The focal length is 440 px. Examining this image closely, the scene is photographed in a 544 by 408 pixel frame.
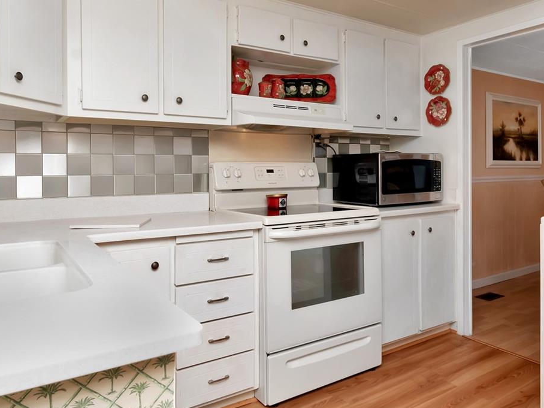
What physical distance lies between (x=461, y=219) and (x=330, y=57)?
152cm

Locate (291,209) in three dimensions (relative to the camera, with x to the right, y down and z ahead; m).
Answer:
(0.13, 0.03, 2.79)

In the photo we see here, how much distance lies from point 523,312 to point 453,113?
1816mm

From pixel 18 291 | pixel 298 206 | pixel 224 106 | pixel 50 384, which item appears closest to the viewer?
pixel 50 384

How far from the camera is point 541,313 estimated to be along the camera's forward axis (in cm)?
204

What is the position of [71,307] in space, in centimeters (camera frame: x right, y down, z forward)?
(-36, 18, 81)

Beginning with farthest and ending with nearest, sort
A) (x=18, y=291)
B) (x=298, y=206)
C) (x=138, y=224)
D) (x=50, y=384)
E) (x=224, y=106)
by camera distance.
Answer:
1. (x=298, y=206)
2. (x=224, y=106)
3. (x=138, y=224)
4. (x=18, y=291)
5. (x=50, y=384)

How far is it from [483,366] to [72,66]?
2.82 metres

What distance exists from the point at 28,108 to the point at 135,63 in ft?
1.82

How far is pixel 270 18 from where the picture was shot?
101 inches

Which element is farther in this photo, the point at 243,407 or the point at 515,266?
the point at 515,266

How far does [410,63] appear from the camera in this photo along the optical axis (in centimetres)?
327

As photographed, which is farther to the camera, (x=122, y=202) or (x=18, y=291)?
(x=122, y=202)

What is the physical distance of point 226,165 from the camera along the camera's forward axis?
2717 mm

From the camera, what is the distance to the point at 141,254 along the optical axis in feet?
6.44

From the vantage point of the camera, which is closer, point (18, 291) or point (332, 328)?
point (18, 291)

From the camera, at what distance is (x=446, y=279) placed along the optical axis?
3181mm

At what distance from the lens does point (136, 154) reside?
2.50 metres

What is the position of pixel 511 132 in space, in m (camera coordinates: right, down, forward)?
(2.61, -0.78, 4.64)

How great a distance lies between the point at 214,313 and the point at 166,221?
504 mm

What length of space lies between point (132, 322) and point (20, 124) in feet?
6.19

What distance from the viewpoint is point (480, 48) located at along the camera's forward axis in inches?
142

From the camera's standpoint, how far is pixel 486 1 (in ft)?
8.59
